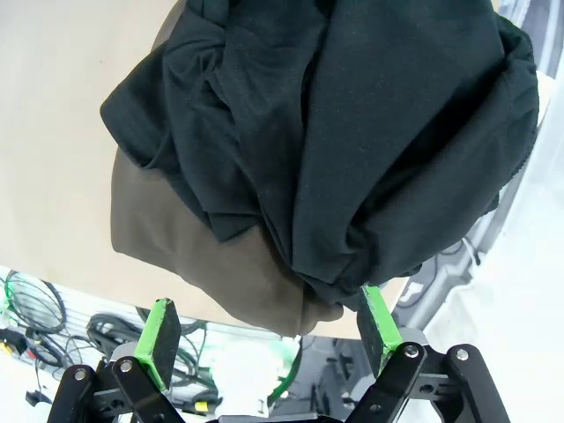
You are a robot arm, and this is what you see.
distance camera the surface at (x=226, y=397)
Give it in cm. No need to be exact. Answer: 62
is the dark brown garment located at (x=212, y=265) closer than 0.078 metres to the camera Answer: no
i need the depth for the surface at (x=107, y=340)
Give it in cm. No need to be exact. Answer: 70
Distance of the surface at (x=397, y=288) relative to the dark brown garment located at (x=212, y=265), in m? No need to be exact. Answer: 0.38
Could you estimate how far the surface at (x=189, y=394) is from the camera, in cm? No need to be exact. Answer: 87
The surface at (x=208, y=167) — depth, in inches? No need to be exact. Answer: 6
